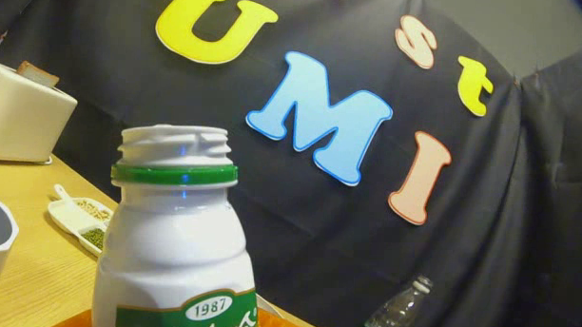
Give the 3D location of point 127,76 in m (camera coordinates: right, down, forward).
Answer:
(-0.449, -0.303, 0.782)

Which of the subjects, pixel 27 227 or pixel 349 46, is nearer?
pixel 27 227

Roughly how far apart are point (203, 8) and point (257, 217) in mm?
742

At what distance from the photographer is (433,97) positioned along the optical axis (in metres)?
0.916

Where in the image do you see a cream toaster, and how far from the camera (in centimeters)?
(9,112), 38.3 centimeters

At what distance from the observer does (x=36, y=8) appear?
2.498 feet

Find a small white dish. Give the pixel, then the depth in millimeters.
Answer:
[81,217], 414 millimeters

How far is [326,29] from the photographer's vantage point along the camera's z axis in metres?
0.893

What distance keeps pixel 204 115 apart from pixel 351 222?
0.507m

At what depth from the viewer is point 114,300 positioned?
70 millimetres

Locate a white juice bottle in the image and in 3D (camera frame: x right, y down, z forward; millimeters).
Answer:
(176, 279), at (-28, 35, 72)

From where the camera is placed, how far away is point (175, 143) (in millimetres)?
81

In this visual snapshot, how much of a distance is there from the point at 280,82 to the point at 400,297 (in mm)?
671

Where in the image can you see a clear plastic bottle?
(388, 326)

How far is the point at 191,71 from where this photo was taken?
0.812 meters

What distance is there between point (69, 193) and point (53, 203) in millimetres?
133

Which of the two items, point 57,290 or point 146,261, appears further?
point 57,290

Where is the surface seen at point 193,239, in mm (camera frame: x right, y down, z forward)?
(-26, 23, 79)

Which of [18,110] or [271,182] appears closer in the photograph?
[18,110]

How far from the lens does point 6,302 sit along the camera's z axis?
16.0cm

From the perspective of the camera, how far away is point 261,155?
0.804 m
